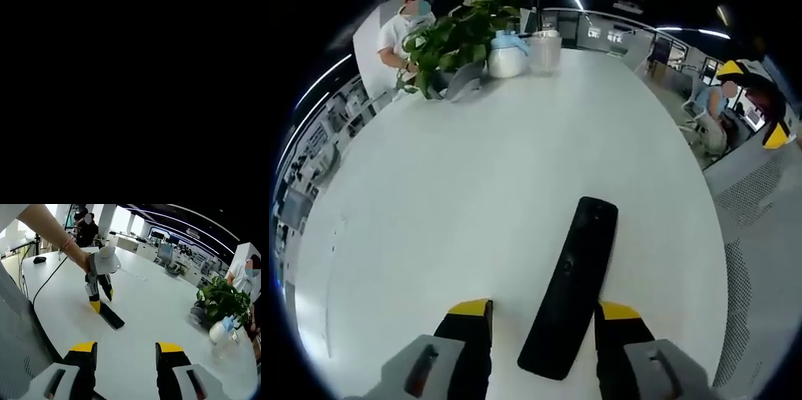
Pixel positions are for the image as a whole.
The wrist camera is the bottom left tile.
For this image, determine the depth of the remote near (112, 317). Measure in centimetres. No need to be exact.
33 cm
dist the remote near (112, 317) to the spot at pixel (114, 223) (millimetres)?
5248 mm
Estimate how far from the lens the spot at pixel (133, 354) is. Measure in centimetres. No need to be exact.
26 cm
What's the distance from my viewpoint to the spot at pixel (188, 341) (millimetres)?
351 mm
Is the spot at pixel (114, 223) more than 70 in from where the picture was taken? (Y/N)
Y
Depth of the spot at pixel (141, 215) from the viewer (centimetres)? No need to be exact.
427 cm
